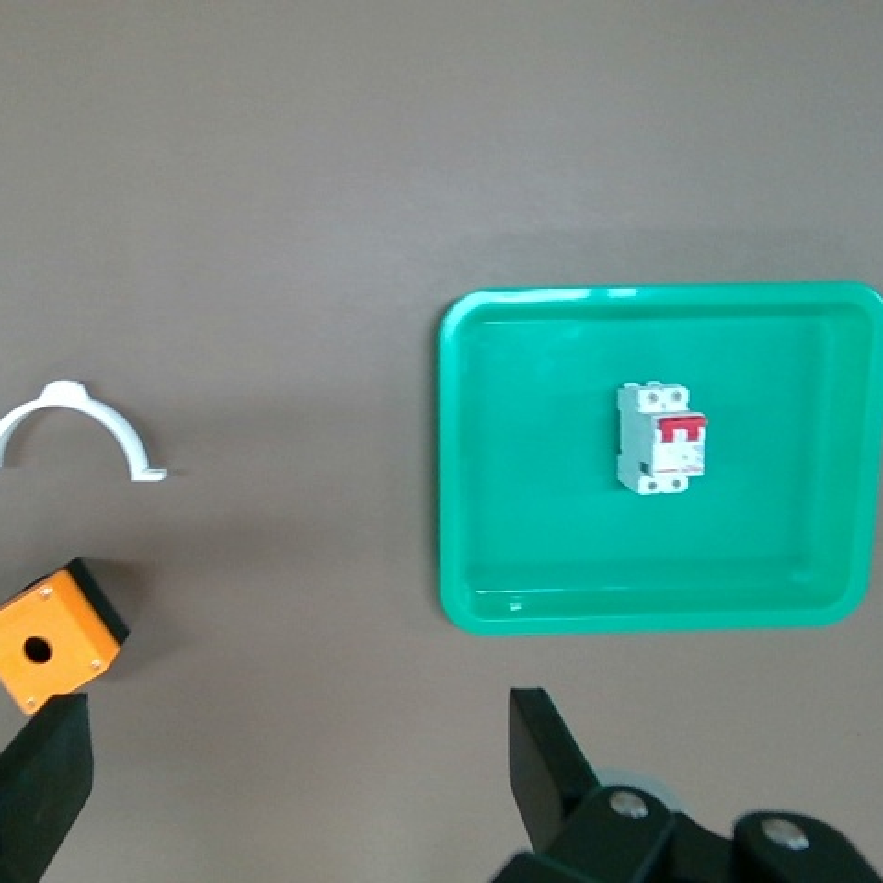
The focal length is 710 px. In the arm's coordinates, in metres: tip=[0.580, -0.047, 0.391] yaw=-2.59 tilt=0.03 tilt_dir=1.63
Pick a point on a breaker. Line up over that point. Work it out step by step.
Breaker: pixel (663, 433)
Going straight down, the gripper lands at: (334, 449)
Error right in the image ~ 0.228 m
Error up in the image ~ 0.018 m
Image right, in the arm's axes = (cos(yaw), sin(yaw)) = (cos(-2.59), sin(-2.59)) = (-0.852, -0.524)
Image up, in the arm's axes = (-sin(yaw), cos(yaw)) = (0.524, -0.852)
Move = error right * image right + error up * image up = 0.228 * (-0.852, -0.524) + 0.018 * (0.524, -0.852) = (-0.185, -0.135) m
Target = tip + move = (0.580, -0.047) + (-0.185, -0.135) = (0.395, -0.182) m
Distance to move = sqrt((-0.185)**2 + (-0.135)**2) = 0.229 m
Already lined up (within 0.02 m)? 0.229 >= 0.02, so no
